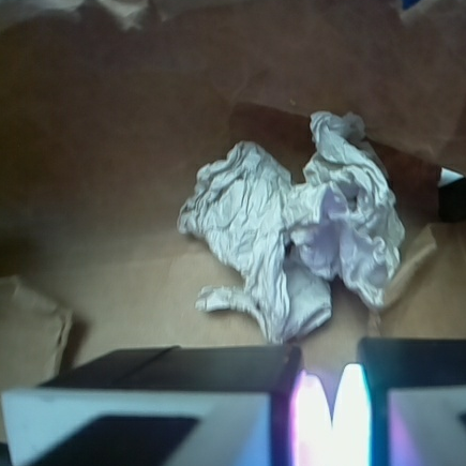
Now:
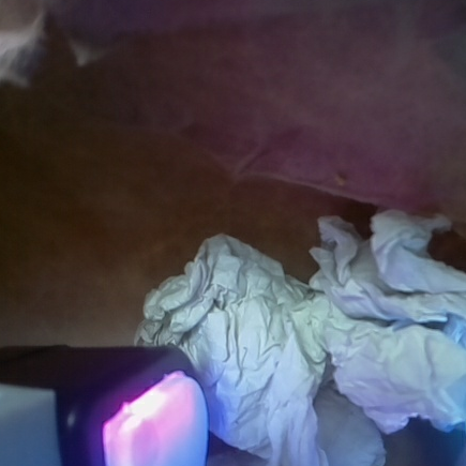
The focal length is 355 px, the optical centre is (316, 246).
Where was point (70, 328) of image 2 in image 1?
[117, 227]
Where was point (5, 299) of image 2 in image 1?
[70, 206]
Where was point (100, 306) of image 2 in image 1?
[139, 210]
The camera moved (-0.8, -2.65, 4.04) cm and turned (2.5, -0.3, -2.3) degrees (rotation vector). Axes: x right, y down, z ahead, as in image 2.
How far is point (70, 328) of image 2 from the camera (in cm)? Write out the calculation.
In image 1: (117, 227)
Lens distortion: too large to triangulate
Estimated depth ≈ 9.1 cm
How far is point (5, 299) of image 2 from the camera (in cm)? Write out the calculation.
In image 1: (70, 206)
Lens distortion: too large to triangulate
Estimated depth ≈ 8.6 cm
